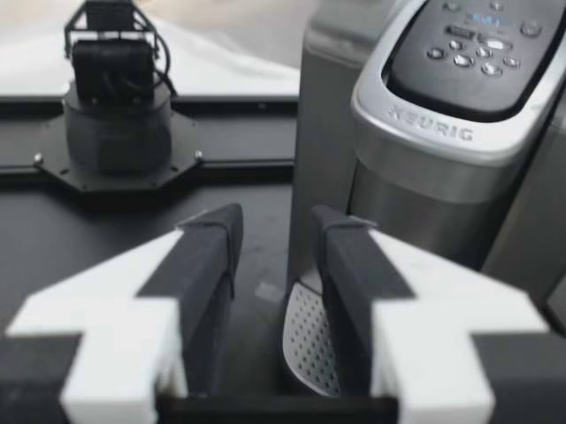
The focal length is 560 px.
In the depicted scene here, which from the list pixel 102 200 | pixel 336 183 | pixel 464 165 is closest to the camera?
pixel 464 165

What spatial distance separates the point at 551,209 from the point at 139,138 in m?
0.457

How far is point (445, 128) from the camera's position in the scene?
0.989ft

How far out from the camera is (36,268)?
0.574 metres

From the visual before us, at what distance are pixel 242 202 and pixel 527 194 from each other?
0.382m

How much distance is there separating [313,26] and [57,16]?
71.7 centimetres

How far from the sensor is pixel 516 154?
0.995 ft

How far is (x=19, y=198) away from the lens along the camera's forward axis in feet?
2.148

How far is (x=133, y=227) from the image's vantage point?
2.090 feet

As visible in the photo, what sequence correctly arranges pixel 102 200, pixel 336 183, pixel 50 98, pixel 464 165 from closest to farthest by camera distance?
pixel 464 165 < pixel 336 183 < pixel 102 200 < pixel 50 98

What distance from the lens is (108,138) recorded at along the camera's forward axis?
0.649 m

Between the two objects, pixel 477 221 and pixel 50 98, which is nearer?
pixel 477 221

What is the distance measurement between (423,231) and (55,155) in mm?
491

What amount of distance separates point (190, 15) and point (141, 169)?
47.2 centimetres

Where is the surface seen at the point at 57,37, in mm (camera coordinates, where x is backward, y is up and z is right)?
(-970, 316, -386)

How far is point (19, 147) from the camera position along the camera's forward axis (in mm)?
728

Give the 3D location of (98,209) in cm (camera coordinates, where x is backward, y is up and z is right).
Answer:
(-65.3, 1.2, -21.1)

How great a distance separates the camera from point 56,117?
796 mm

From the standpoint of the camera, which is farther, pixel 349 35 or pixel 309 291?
pixel 309 291

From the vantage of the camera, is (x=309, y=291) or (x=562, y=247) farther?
(x=309, y=291)

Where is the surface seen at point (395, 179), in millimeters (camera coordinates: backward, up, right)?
(-326, 23, 67)

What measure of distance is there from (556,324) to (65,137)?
0.609 m

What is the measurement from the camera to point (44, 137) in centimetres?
71.0
